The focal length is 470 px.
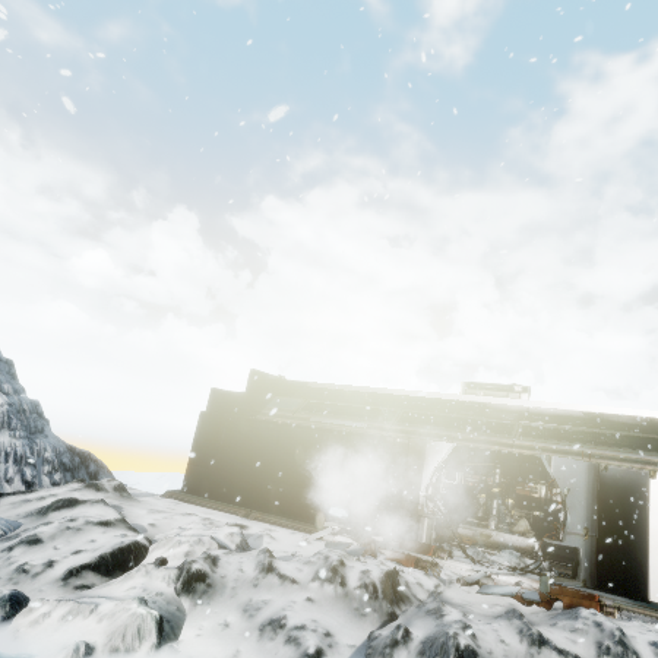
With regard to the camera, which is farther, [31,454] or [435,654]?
[31,454]

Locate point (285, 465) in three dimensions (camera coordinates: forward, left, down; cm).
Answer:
(1474, 123, 433)

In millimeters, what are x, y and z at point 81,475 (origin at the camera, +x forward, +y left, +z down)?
(16474, 8022, 4944)

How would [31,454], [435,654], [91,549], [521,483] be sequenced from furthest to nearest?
[521,483], [31,454], [91,549], [435,654]

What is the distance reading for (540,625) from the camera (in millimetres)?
7672

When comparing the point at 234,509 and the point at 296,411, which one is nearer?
the point at 234,509

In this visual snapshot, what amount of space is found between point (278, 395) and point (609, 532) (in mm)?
12008

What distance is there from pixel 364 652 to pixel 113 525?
641 centimetres

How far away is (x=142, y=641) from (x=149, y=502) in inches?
310

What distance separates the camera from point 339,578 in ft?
28.5

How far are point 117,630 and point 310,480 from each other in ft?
24.1

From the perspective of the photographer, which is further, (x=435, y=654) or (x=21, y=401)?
(x=21, y=401)

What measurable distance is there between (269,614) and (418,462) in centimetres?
560

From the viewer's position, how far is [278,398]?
1702 centimetres

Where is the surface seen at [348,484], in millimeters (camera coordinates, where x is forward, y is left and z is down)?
(13445, -663, 4558)

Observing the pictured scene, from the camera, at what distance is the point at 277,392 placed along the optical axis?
61.4ft

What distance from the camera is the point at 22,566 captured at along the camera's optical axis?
9164 millimetres

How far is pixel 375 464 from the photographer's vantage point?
13.2m

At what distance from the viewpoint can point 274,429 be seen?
15.4m

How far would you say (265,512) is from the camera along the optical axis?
14.2m

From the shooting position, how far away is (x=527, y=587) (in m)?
9.25

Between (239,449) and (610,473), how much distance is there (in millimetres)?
11057

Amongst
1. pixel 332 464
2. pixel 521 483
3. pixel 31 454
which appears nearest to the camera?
pixel 332 464
